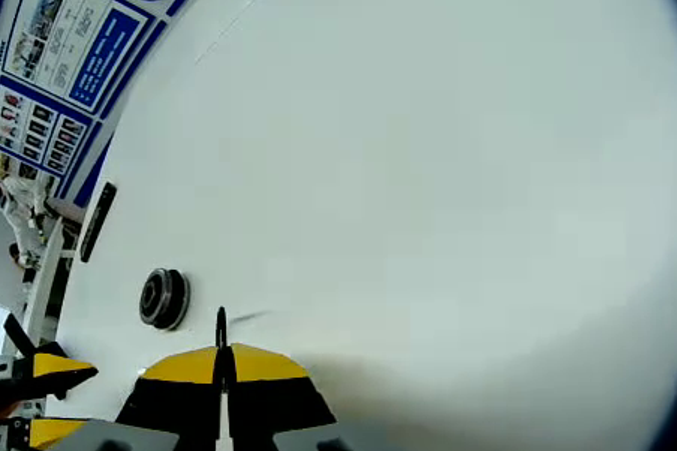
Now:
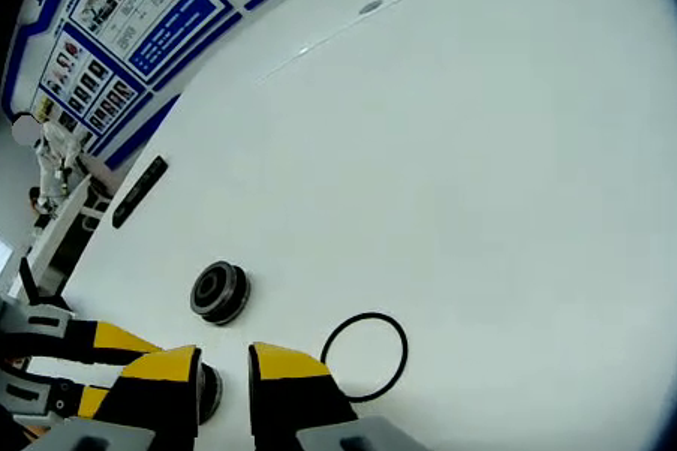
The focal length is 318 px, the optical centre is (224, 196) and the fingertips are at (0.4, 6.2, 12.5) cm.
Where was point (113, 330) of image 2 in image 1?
[48, 357]
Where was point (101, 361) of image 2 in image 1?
[52, 391]
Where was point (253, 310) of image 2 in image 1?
[195, 309]
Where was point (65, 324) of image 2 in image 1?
[11, 366]
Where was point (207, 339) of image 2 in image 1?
[165, 345]
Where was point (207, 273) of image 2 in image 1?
[148, 283]
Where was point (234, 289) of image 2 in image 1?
[171, 292]
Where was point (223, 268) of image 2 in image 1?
[160, 275]
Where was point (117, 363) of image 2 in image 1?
[66, 389]
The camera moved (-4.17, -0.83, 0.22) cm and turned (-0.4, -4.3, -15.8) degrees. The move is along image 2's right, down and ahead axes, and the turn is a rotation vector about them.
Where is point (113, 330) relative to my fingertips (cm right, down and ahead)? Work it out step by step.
In image 1: (48, 357)
Lens distortion: too large to triangulate
Depth by eye ≈ 18.0 cm
Right of the camera ≈ -7.1 cm
Down from the camera ≈ 8.5 cm
From the fingertips = (right, down, depth) - fingertips = (-7.1, 8.5, 18.0) - (0.4, 6.2, 12.5) = (-7.5, 2.3, 5.5) cm
If I closed now, would that point be between the fingertips? no
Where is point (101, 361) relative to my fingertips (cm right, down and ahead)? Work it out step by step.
In image 1: (52, 391)
Lens distortion: too large to triangulate
Depth by eye ≈ 17.4 cm
Right of the camera ≈ -8.0 cm
Down from the camera ≈ 10.7 cm
From the fingertips = (right, down, depth) - fingertips = (-8.0, 10.7, 17.4) - (0.4, 6.2, 12.5) = (-8.4, 4.5, 4.9) cm
If I closed now, would that point be between the fingertips? no
